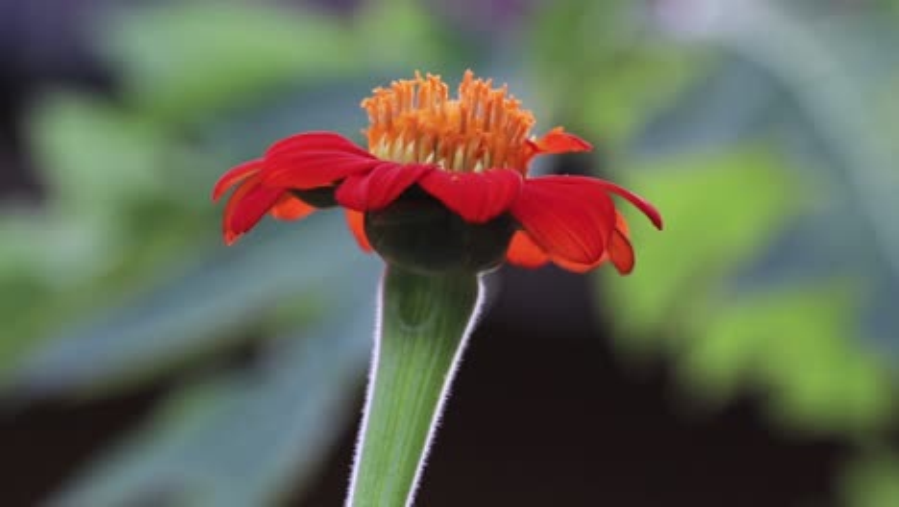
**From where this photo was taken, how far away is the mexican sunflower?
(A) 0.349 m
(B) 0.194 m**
A

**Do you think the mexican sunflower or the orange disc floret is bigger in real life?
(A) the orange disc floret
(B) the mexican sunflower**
B

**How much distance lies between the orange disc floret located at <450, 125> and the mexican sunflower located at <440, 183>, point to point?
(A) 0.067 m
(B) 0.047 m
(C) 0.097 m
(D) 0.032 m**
B

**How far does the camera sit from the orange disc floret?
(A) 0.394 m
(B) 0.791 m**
A

